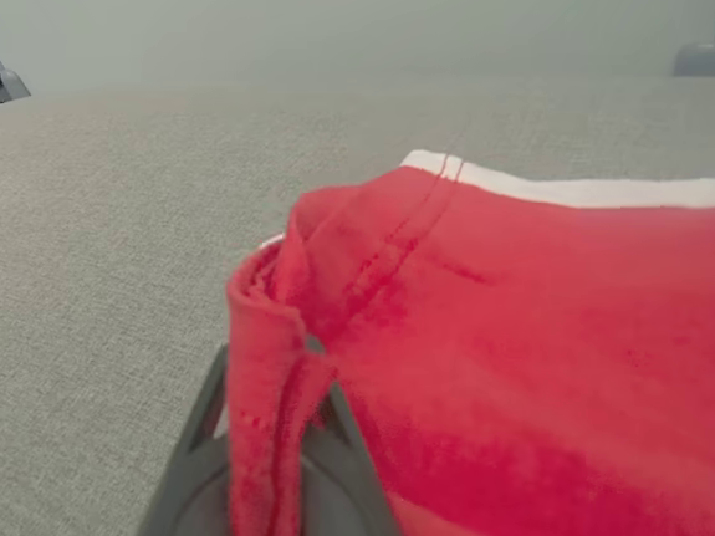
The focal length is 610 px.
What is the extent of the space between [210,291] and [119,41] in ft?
2.241

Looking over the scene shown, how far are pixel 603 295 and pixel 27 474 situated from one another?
0.609ft

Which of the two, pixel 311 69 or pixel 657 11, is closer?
pixel 657 11

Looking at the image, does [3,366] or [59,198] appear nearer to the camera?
[3,366]

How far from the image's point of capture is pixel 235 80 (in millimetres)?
746

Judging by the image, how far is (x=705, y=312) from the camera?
0.171 meters

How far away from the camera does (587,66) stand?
1.890ft

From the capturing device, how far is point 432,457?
0.149 metres

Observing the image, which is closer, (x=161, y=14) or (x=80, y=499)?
(x=80, y=499)

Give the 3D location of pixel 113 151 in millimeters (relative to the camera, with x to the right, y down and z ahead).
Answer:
(-146, -71, 353)

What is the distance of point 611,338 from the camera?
0.169 metres

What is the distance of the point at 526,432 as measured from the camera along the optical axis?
15.1 centimetres

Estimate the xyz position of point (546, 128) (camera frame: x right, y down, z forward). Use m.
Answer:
(0.077, -0.058, 0.271)

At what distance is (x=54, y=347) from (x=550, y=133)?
219 millimetres

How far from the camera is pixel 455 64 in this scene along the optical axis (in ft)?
2.040

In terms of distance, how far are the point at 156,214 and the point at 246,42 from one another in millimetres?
483

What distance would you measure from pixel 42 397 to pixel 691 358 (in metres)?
0.205

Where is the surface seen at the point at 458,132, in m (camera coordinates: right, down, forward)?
(0.043, -0.060, 0.285)

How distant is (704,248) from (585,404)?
0.213 feet

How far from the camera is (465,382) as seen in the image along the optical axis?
0.162 metres

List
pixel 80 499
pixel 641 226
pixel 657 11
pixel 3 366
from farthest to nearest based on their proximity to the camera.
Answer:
1. pixel 657 11
2. pixel 3 366
3. pixel 641 226
4. pixel 80 499

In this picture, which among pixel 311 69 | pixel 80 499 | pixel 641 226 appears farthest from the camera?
pixel 311 69

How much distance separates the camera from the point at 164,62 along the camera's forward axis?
0.781 metres
